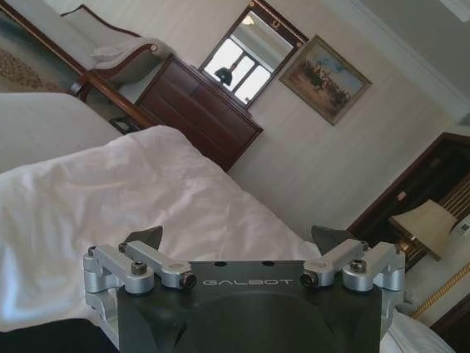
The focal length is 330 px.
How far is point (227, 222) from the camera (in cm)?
115.7
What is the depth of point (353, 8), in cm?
341.2
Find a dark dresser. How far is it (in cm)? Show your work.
Position in the image: (180, 98)
Opposite edges: (154, 78), (247, 147)
Apparent span = √((247 - 154)² + (147 - 78)²) = 116 px
Physical span ≈ 113.7 cm
Depth = focal length · physical span / apparent span = 330 · 113.7 / 116 = 323.5 cm
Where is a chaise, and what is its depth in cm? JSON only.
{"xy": [105, 52], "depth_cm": 305.5}
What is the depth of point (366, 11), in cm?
335.6
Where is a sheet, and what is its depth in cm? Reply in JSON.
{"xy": [27, 221], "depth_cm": 50.5}
